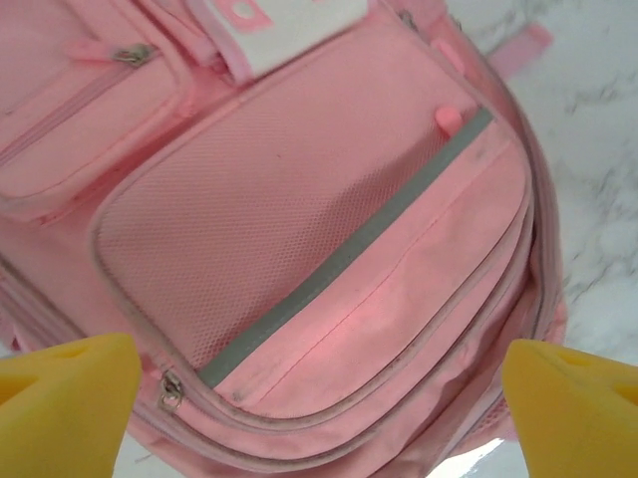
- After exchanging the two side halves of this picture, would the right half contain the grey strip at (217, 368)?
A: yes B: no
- A
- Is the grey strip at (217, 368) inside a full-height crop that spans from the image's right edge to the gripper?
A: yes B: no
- B
